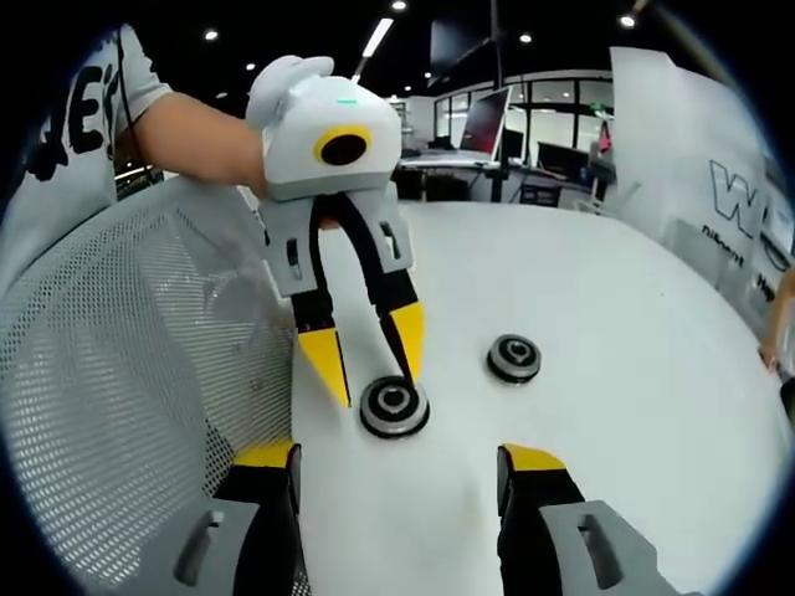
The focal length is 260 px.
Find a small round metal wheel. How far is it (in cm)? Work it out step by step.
Location: (393, 406)
Edges: (360, 407), (429, 407)
Size in the image = 429 - 360 = 69 px
Actual size ≈ 4.2 cm
Distance from the camera = focal length × actual size / size in the image = 260 × 4.2 / 69 = 15.8 cm
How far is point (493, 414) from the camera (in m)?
0.162
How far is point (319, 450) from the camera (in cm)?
14.5
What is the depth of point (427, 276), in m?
0.300
